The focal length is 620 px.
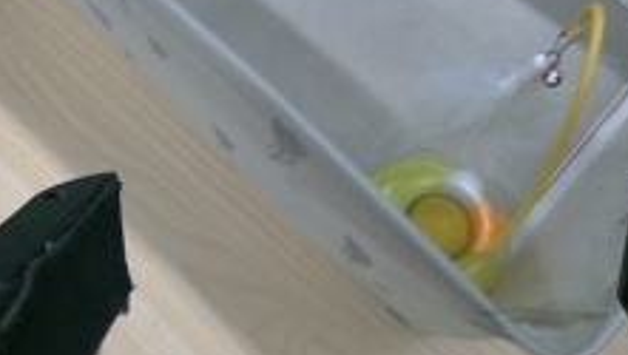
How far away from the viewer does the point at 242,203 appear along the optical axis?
1.301ft

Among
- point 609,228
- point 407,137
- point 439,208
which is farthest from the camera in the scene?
point 407,137

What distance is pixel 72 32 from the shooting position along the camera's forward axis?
16.62 inches

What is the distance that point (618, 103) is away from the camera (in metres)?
0.407

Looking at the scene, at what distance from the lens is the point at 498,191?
15.59 inches

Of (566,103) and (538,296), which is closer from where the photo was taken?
(538,296)

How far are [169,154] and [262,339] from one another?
13.3 cm

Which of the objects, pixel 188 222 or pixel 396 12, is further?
pixel 396 12

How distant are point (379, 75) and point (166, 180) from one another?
15.6cm

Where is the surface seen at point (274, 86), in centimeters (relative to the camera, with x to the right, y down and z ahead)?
(-2.6, -6.1, 41.1)

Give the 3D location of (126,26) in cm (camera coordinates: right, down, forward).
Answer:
(-9.4, -7.6, 30.9)

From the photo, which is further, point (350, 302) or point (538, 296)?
point (350, 302)

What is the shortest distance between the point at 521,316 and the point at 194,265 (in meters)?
0.207

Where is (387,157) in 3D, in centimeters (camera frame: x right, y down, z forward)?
(4.8, -1.3, 40.1)

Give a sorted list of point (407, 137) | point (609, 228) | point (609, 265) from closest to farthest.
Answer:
1. point (609, 265)
2. point (609, 228)
3. point (407, 137)

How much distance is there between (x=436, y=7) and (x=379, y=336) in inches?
8.80

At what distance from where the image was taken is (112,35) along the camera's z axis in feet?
1.234

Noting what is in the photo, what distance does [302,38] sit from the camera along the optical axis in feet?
1.371

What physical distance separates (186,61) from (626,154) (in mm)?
236

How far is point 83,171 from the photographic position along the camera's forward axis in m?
0.401

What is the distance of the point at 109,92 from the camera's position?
413 mm

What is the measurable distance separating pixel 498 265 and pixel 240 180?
169mm

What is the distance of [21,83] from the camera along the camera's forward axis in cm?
41.5
